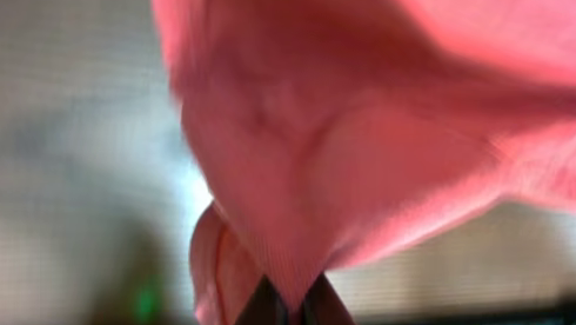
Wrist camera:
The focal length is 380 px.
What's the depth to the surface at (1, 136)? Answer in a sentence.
The surface at (1, 136) appears at a camera distance of 9.1 inches.
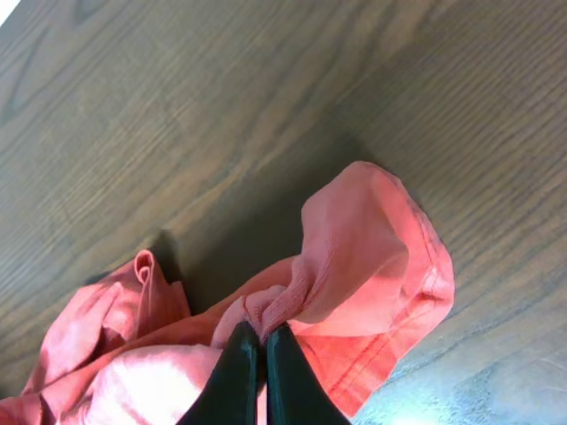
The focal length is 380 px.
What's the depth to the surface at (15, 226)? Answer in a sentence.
The surface at (15, 226) appears at a camera distance of 14.5 inches.
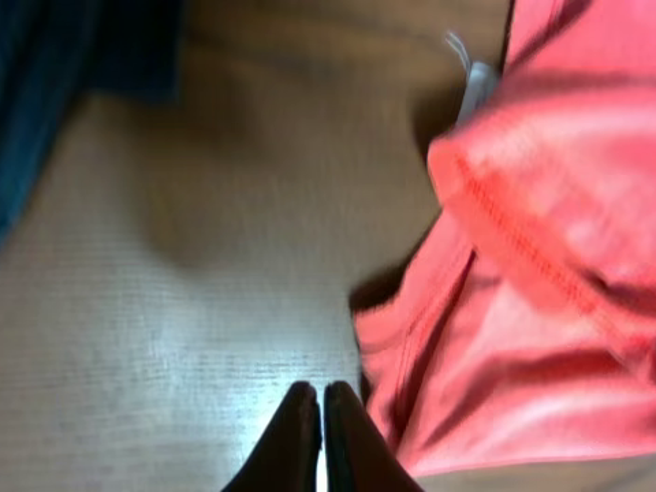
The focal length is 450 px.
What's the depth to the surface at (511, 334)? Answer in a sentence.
The surface at (511, 334) appears at a camera distance of 7.6 inches.
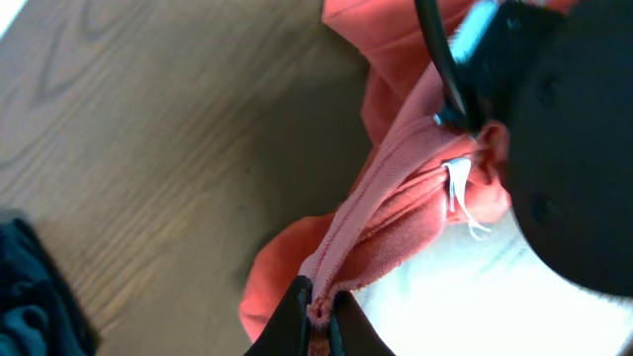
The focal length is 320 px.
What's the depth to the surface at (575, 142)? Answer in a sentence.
The surface at (575, 142) appears at a camera distance of 2.5 inches.
